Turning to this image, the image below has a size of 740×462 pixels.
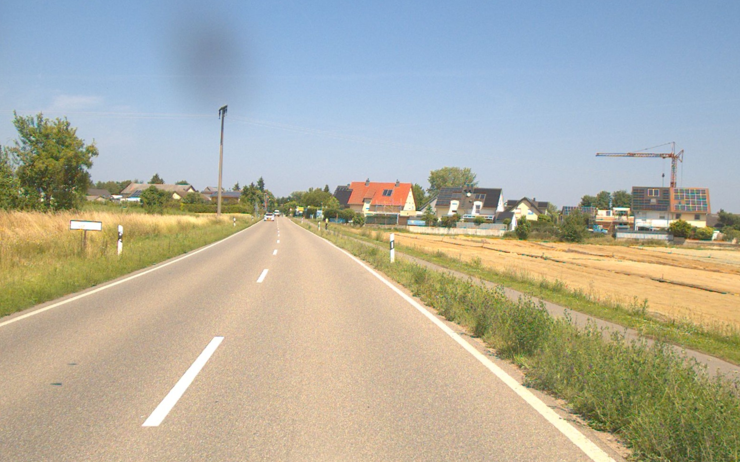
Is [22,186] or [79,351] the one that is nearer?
[79,351]

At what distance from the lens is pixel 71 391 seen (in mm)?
6483

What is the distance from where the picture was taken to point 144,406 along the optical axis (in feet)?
19.9

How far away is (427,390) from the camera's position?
22.3 ft

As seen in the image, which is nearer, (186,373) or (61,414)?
(61,414)

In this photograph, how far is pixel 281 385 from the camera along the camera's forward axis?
6.88 meters

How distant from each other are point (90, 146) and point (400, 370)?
35.8m

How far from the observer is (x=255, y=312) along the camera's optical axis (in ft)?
39.3

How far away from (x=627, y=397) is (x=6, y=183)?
120 feet

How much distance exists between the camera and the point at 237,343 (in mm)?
9069

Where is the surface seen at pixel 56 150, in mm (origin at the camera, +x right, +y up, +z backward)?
(-16519, 4025, -39713)

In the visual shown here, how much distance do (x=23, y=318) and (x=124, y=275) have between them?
7.57 metres

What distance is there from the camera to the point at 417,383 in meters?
7.15

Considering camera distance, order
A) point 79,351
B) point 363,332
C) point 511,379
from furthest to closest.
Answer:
point 363,332, point 79,351, point 511,379

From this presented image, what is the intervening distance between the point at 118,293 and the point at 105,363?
6.95 m

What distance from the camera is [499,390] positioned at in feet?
22.6

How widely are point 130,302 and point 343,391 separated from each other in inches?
291

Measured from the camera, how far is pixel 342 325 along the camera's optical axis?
10849 mm

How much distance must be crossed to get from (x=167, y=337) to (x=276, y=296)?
5148mm

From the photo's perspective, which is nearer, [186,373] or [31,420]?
[31,420]

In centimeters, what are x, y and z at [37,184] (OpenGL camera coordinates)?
(-1810, 241, -4100)

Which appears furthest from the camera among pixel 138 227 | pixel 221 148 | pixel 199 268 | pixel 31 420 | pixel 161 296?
pixel 221 148

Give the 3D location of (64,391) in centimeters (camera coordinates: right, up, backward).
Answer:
(-262, -131, -649)
